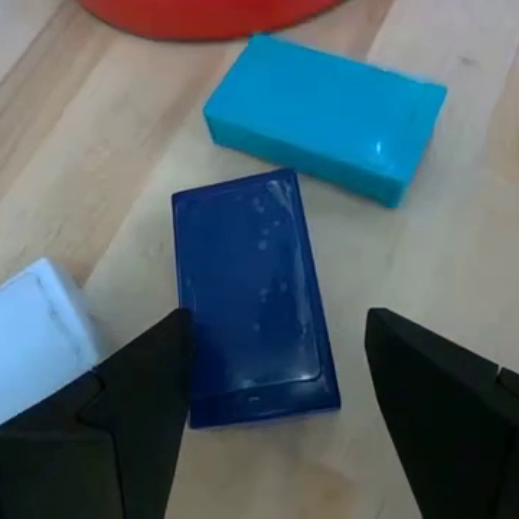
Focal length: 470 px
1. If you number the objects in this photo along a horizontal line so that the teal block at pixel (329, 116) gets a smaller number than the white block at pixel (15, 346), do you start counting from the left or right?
Right
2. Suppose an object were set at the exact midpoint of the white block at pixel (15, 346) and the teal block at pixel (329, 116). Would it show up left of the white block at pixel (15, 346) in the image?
No
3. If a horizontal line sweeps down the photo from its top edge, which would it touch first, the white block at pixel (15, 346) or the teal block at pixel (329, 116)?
The teal block
